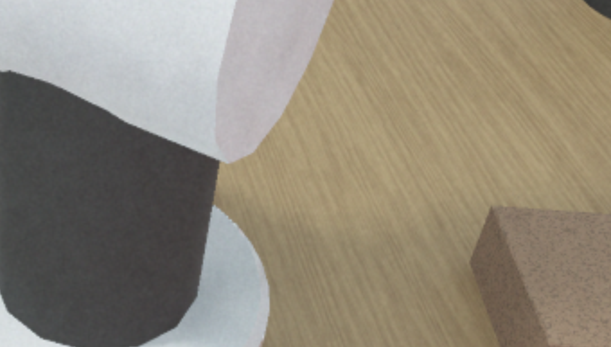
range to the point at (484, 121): 55.4 centimetres
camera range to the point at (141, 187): 29.4 centimetres
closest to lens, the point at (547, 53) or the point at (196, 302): the point at (196, 302)
